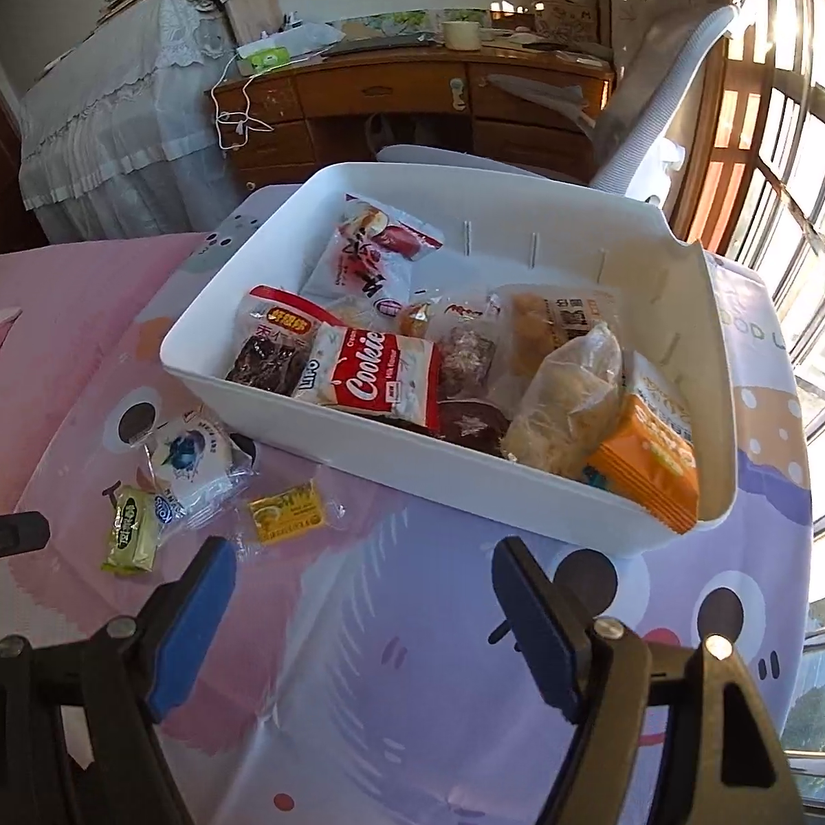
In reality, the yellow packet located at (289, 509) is 1.0 inches wide.
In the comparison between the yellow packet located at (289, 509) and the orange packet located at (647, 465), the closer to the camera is the orange packet.
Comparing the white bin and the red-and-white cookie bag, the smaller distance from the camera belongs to the white bin.
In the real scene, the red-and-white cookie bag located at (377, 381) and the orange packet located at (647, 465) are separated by 5.6 inches, point to point.
